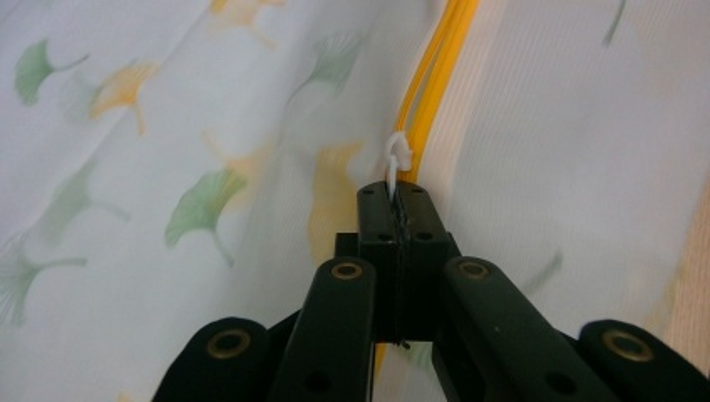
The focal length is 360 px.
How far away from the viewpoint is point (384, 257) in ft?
0.27

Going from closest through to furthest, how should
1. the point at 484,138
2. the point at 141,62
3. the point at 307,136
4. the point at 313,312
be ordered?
the point at 313,312
the point at 484,138
the point at 307,136
the point at 141,62

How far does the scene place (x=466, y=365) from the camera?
6.6 cm

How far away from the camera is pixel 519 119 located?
16.9 cm

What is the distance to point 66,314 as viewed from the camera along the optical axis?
0.20m

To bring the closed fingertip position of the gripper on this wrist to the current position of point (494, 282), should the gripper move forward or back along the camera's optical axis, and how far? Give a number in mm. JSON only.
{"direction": "back", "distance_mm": 43}

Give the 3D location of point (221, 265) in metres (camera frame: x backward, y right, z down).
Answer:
(-0.193, -0.071, 0.034)

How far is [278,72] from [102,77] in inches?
5.25

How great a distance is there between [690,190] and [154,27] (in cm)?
33.6

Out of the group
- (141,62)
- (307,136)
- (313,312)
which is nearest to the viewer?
(313,312)

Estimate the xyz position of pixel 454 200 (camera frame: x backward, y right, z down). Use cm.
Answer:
(-16.6, 4.5, -0.1)

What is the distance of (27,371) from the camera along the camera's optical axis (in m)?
0.19

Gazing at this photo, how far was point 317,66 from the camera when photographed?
223 millimetres

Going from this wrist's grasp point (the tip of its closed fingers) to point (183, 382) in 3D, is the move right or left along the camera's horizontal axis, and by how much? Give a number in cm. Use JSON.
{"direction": "left", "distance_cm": 3.3}

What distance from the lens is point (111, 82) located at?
251mm

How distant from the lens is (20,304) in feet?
0.68

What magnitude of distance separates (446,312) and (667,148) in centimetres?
16.9

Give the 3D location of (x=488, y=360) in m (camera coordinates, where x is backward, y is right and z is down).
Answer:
(-0.055, 0.020, 0.024)

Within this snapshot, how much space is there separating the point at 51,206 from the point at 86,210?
0.03 meters

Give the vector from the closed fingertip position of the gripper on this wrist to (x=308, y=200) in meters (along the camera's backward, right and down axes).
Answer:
(-0.081, -0.034, -0.008)

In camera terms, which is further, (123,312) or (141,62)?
(141,62)

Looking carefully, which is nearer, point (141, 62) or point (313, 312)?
point (313, 312)

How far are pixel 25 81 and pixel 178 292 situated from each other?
0.715 feet

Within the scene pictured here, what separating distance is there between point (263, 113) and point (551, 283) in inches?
7.01

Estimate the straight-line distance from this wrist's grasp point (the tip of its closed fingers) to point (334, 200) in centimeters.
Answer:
8.0

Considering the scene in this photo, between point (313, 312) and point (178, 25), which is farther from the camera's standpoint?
point (178, 25)

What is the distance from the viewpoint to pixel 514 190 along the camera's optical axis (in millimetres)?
164
